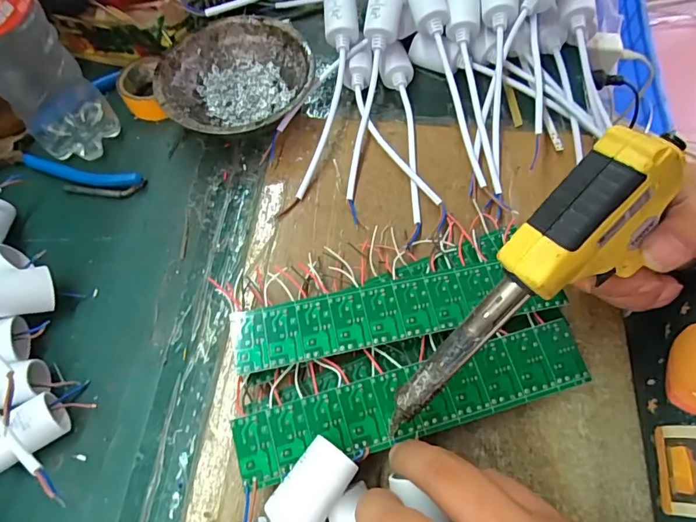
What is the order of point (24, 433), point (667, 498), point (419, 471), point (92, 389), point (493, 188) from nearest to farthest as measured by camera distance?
point (419, 471) < point (667, 498) < point (24, 433) < point (92, 389) < point (493, 188)

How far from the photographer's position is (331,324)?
280 millimetres

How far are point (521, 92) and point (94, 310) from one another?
1.237 ft

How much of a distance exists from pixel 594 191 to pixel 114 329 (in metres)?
0.304

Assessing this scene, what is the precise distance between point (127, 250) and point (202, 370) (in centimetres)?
11.6

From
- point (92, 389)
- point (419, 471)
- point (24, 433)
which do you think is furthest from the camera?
point (92, 389)

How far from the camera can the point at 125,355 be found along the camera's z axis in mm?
311

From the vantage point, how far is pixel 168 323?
32.0 cm

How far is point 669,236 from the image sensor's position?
225 mm

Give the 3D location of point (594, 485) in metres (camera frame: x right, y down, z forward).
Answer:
(0.140, 0.128, 0.263)

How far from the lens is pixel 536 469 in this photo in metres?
0.268

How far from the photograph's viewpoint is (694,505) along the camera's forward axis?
8.84 inches

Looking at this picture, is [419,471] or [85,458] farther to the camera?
[85,458]

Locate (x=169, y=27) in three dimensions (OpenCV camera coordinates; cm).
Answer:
(-14.9, -19.4, 38.6)

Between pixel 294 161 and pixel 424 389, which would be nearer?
pixel 424 389

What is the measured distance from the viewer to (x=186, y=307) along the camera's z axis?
1.066 feet

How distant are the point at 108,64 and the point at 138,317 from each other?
0.873 ft

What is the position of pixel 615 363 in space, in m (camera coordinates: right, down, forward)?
(0.170, 0.065, 0.294)

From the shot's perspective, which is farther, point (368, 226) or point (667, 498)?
point (368, 226)

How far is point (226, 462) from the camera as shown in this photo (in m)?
0.276

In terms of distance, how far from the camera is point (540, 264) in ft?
0.667

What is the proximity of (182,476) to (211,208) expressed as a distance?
0.625 feet

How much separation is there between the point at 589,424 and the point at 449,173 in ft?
0.656
